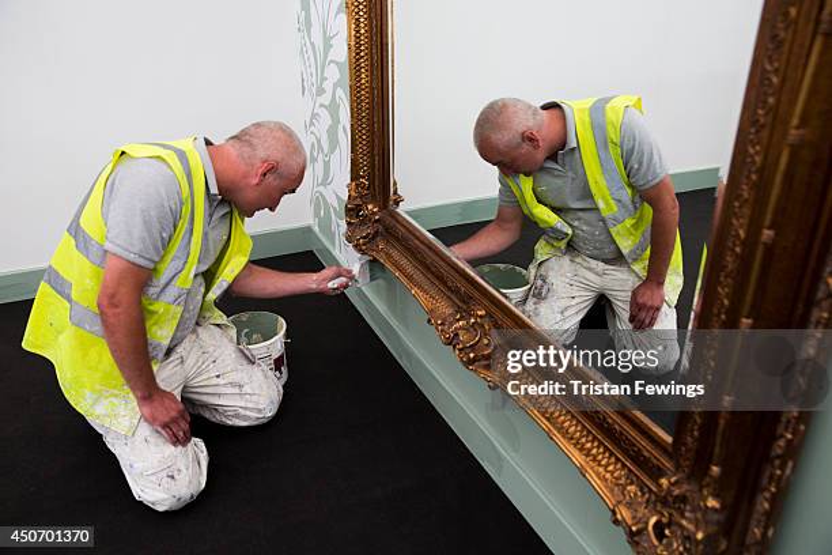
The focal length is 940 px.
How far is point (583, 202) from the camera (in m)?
1.996
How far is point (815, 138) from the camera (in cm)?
146.2
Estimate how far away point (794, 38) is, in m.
1.458
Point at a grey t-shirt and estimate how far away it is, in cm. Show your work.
Pixel: (159, 218)
Edges: (132, 158), (197, 316)
Size in the image = √((197 - 132)² + (316 - 158)²) = 171 px
Real size ≈ 40.5 cm
Distance from the camera = focal length × real size / size in the image = 940 × 40.5 / 171 = 222.6 cm
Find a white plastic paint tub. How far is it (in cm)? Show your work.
Pixel: (264, 339)
Edges: (245, 313), (287, 377)
Size in the image = √((287 - 245)² + (377 - 313)²) = 77 px
Real size ≈ 24.6 cm
Distance from the camera = focal length × real size / size in the image = 940 × 24.6 / 77 = 300.3 cm
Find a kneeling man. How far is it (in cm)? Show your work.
Pixel: (167, 301)
Edges: (132, 491), (208, 140)
Size in the image = √((208 - 132)² + (491 - 140)²) = 359 px
Real size ≈ 91.6 cm
Distance from the camera = focal length × real size / size in the image = 940 × 91.6 / 359 = 239.8 cm
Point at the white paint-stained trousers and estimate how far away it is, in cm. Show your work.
Pixel: (204, 396)
Edges: (135, 495), (242, 350)
Size in the image = √((242 - 135)² + (495 - 350)²) = 180 px
Real size ≈ 51.0 cm
Distance from the camera = focal length × real size / size in the image = 940 × 51.0 / 180 = 266.3 cm
